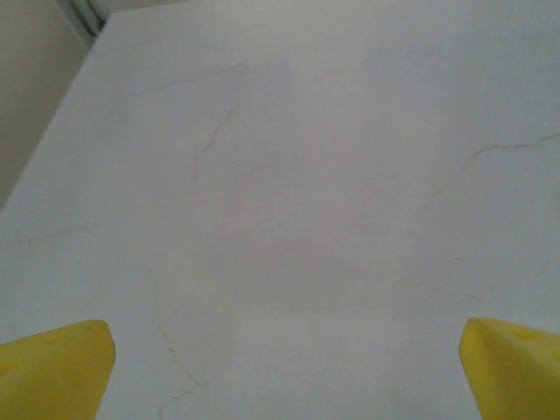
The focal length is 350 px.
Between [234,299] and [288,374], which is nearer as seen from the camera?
[288,374]

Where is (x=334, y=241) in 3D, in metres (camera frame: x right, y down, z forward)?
(0.037, 0.021, 0.234)

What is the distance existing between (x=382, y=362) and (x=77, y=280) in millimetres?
221

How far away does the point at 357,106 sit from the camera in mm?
298

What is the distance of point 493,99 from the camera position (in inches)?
10.81

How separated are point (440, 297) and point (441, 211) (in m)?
0.060

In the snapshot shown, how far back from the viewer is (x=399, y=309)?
20.3 cm

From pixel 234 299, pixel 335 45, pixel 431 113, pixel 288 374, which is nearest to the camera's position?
pixel 288 374

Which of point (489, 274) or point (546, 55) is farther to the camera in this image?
point (546, 55)

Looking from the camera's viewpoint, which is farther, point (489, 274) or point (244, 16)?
point (244, 16)

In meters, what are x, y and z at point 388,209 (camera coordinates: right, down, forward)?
(0.075, 0.000, 0.239)

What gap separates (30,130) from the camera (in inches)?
15.98

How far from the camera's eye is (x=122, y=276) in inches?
9.84

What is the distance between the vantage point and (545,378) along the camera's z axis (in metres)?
0.067

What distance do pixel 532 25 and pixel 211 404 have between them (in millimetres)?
405

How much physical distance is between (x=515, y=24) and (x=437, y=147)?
170 millimetres

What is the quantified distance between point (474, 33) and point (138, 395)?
402mm

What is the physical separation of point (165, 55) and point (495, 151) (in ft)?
1.158

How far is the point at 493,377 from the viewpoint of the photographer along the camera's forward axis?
0.081m

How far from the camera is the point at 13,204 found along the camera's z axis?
31.1 centimetres

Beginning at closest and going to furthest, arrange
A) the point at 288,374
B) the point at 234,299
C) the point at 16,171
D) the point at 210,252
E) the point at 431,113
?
the point at 288,374
the point at 234,299
the point at 210,252
the point at 431,113
the point at 16,171

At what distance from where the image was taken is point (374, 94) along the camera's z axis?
0.302m

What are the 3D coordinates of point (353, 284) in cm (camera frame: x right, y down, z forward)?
(4.6, 4.7, 21.6)
